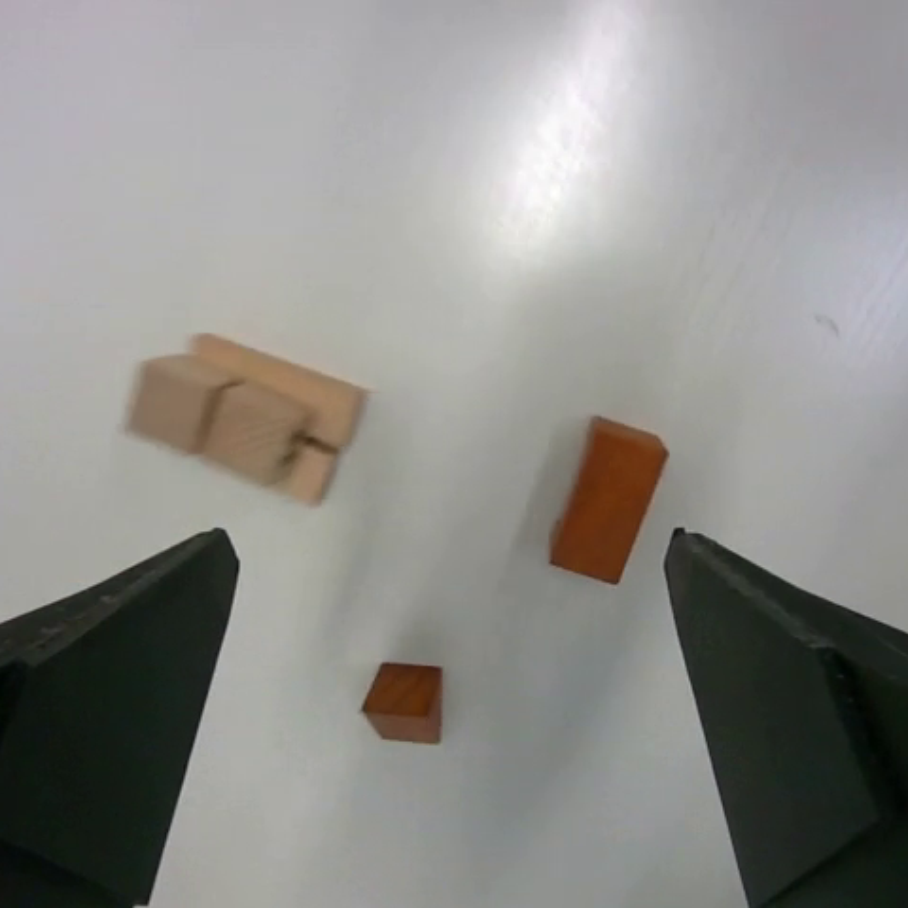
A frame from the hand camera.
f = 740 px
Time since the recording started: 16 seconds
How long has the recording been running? It has been running for 16 seconds.
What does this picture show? It shows several wooden blocks on a pale, shiny surface, with two dark gripper fingers reaching in from the sides.
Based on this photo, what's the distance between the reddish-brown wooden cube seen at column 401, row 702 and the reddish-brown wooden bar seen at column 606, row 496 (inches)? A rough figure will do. 5 in
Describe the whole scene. A light grey or white surface holds a cluster of light tan wooden pieces on the left, a reddish-brown oblong block right of centre, and a smaller reddish-brown block nearer the bottom. Two dark gripper fingers come in from the lower left and lower right. A bright reflection shines on the surface near the top.
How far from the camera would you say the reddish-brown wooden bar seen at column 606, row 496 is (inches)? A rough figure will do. 12 in
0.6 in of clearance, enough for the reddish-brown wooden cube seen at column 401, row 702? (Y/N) N
